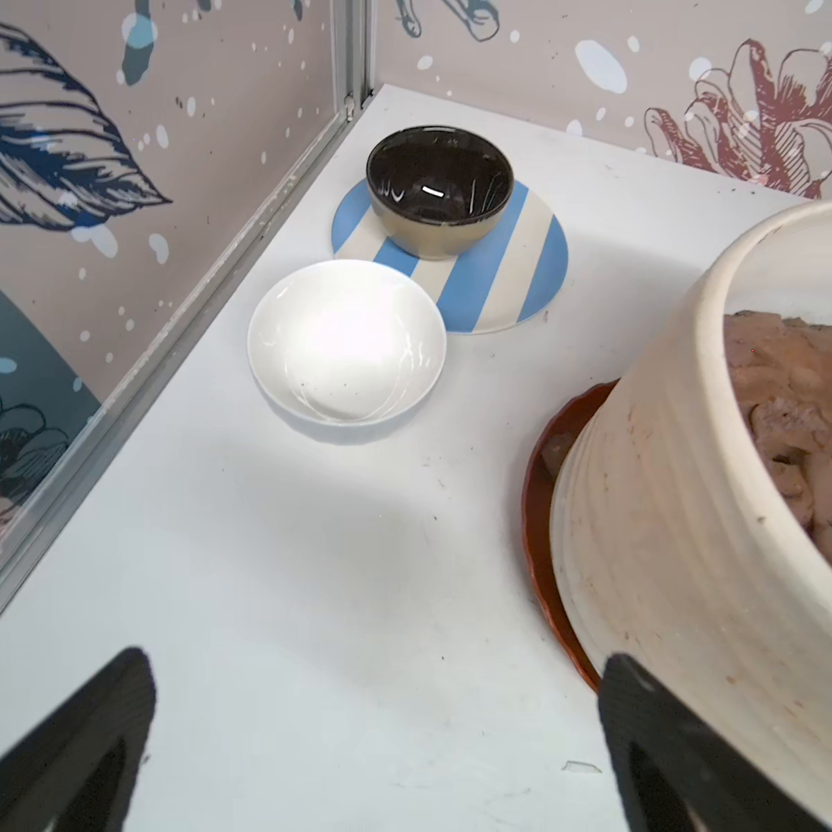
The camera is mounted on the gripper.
how much further does the gripper need to advance to be level with the brown saucer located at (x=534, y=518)
A: 26.6 centimeters
B: 15.7 centimeters
B
left or right for the striped plate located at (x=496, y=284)
A: left
B: right
B
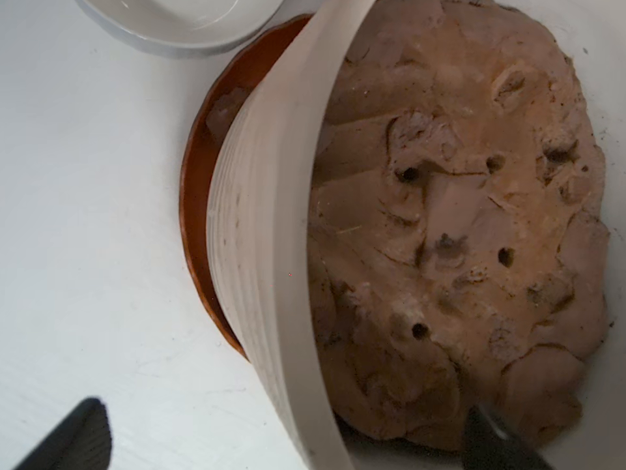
how much further does the gripper need to advance to be level with the brown saucer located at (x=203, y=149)
A: 16.3 centimeters
B: 10.1 centimeters
C: 26.5 centimeters
D: 43.0 centimeters
A
left or right for the brown saucer
A: right
B: left
B
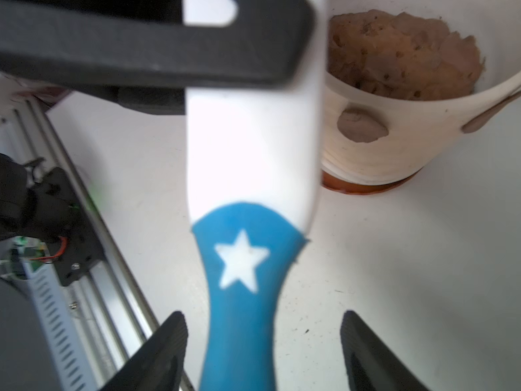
how much further does the gripper need to advance to be level with the brown saucer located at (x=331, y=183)
A: 13.1 centimeters
B: 34.5 centimeters
C: 55.9 centimeters
D: 21.3 centimeters
D
left or right for the brown saucer
A: right
B: left
A
